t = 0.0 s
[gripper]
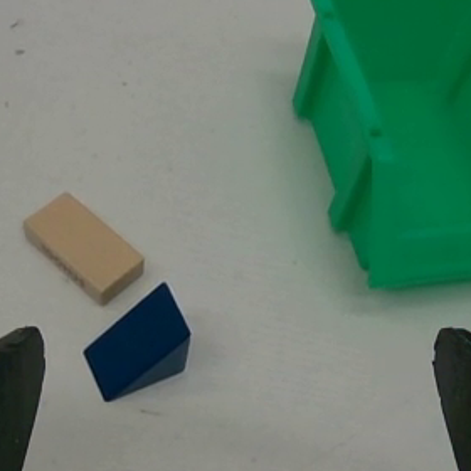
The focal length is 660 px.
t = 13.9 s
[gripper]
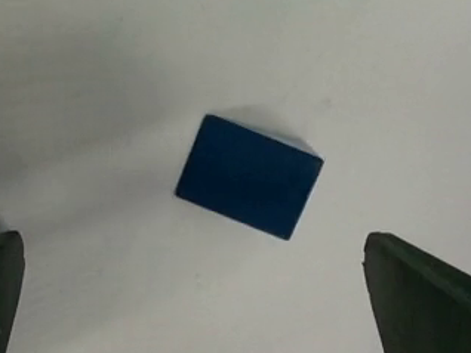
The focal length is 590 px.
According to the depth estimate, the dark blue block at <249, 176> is 18.3 centimeters from the camera.
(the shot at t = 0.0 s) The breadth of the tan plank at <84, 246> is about 3.2 centimeters.
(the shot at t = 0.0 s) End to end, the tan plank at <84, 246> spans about 6.1 centimeters.
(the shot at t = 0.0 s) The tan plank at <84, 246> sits 33.0 centimeters from the camera.
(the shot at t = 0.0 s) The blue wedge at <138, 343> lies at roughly 29.6 centimeters from the camera.
